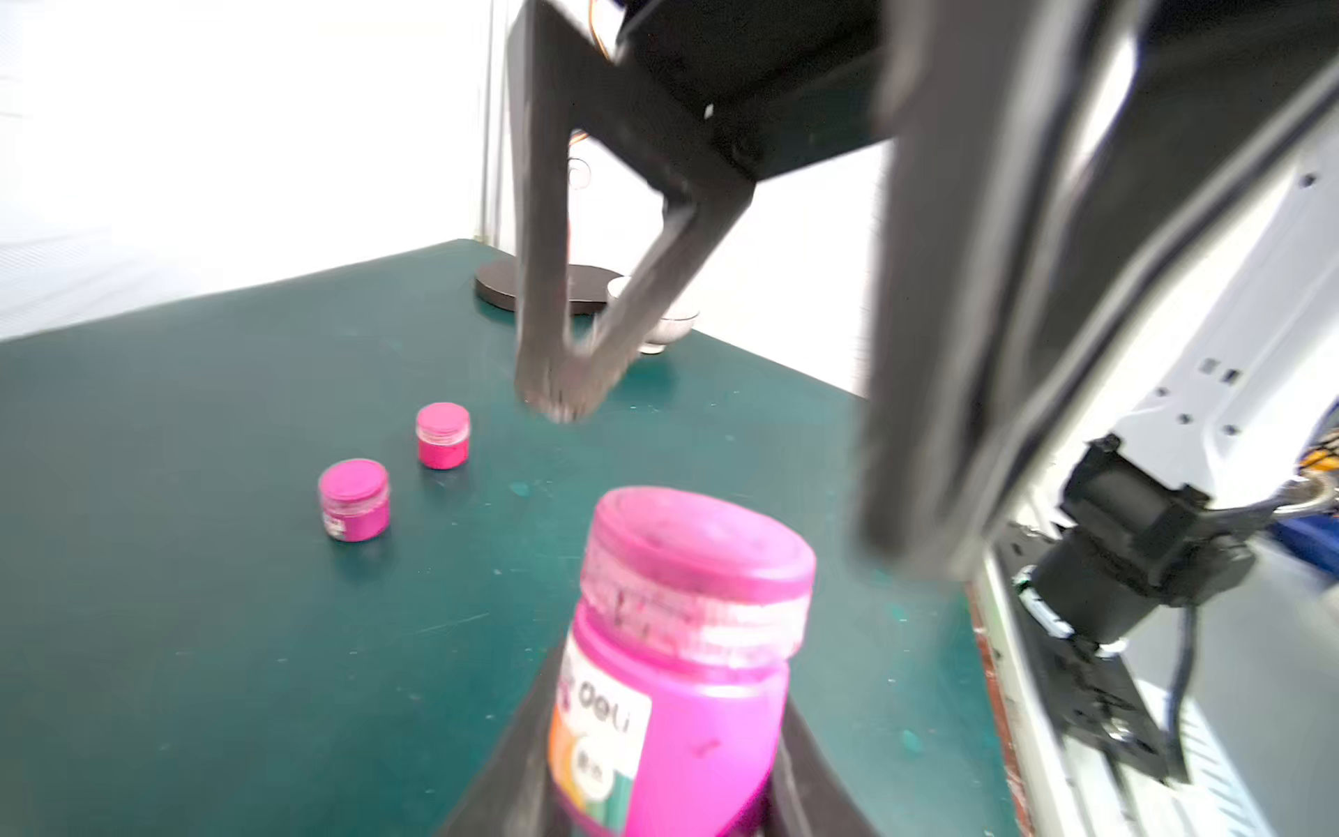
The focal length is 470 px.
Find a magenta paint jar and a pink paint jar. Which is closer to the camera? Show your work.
Magenta paint jar: pixel (443, 420), depth ≈ 33.0 cm
Pink paint jar: pixel (690, 617), depth ≈ 5.9 cm
Compare the depths: 5.9 < 33.0
Answer: pink paint jar
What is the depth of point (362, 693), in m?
0.217
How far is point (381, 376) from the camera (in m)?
0.405
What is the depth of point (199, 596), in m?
0.232
